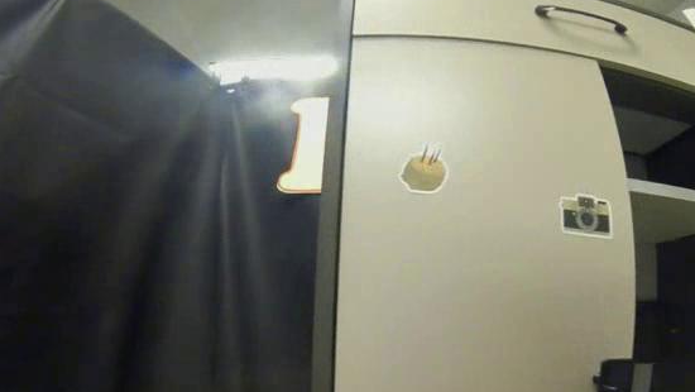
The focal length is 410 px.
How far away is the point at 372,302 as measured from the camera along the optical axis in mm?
288

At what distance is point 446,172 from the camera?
31.8 centimetres

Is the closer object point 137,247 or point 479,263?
point 479,263

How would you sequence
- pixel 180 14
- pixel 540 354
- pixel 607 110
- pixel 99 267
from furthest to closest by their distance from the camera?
pixel 180 14, pixel 99 267, pixel 607 110, pixel 540 354

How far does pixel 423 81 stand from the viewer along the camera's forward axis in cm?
35.2

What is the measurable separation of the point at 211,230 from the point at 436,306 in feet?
2.600

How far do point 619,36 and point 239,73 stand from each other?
1.043 m

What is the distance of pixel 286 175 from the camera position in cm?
102.3

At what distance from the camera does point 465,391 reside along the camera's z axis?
0.843ft

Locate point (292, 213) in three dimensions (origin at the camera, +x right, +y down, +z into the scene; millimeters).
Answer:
(-136, 45, 1000)

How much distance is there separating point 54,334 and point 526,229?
636 mm

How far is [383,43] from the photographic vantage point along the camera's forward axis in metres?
0.373

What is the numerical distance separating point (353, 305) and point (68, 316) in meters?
0.502

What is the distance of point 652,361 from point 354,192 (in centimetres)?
60.3

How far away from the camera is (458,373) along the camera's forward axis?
26.2 centimetres

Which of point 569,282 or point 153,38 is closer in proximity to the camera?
point 569,282

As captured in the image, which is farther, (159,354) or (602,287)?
(159,354)

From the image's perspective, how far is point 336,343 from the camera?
0.918 ft

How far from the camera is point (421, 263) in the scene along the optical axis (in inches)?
11.59

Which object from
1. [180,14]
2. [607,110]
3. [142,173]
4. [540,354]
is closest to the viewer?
[540,354]

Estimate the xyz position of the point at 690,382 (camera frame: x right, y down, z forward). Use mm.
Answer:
(504, 258, 368)

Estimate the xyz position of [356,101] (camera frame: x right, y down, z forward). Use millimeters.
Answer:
(8, -95, 349)

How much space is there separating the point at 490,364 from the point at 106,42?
82.9 cm
